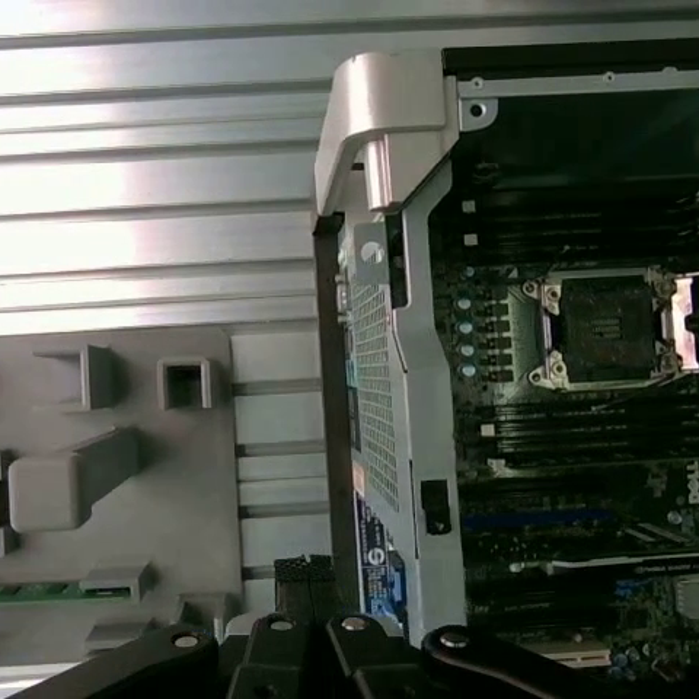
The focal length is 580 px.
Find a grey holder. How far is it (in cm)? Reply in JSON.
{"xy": [57, 488], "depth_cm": 23.0}
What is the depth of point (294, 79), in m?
0.384
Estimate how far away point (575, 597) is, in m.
0.354
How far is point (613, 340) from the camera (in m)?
0.359
